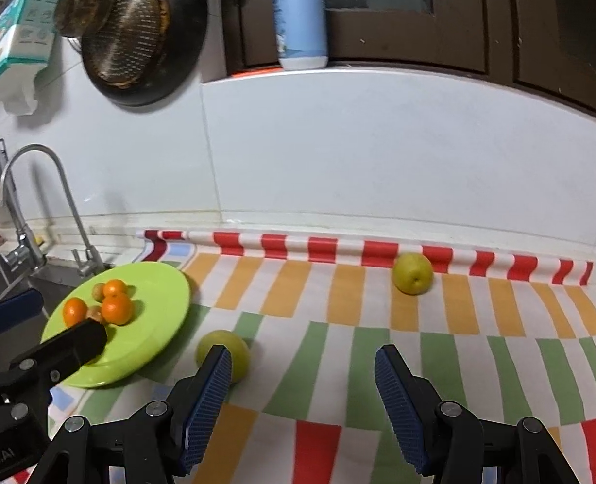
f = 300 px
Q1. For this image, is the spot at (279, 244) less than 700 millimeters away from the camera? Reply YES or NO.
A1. YES.

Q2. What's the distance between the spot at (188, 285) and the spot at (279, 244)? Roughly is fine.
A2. Approx. 130 millimeters.

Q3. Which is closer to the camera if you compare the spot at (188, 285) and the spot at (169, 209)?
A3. The spot at (188, 285).

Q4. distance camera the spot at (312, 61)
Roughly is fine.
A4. Approx. 311 millimeters.

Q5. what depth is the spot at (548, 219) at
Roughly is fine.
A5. Approx. 307 millimeters.

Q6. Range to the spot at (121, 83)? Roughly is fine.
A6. Approx. 311 millimeters.

